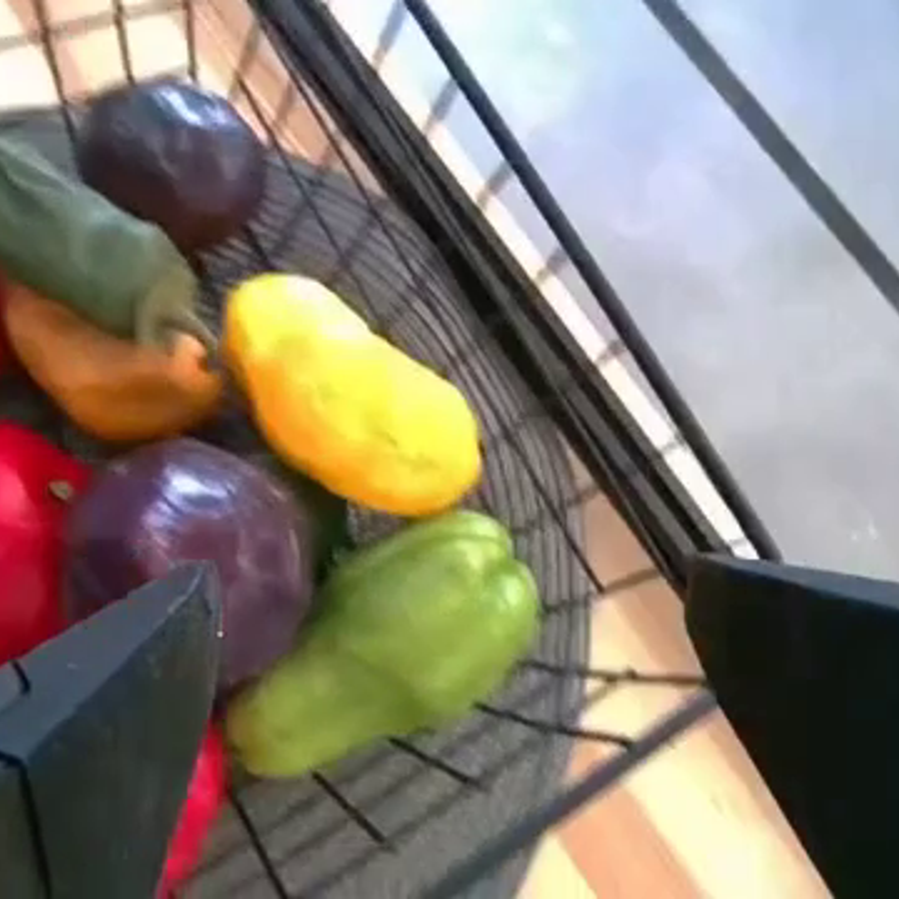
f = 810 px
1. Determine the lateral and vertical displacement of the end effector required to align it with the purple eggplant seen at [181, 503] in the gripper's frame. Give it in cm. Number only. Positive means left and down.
(6.1, 2.6)
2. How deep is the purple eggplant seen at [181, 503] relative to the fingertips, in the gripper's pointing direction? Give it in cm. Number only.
8.7
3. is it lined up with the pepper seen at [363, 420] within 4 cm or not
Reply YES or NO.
YES
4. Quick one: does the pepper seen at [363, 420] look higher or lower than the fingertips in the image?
higher
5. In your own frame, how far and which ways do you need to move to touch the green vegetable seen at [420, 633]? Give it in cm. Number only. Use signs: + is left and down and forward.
(0.0, 7.1, 9.9)
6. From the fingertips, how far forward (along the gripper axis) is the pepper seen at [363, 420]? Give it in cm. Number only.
12.1
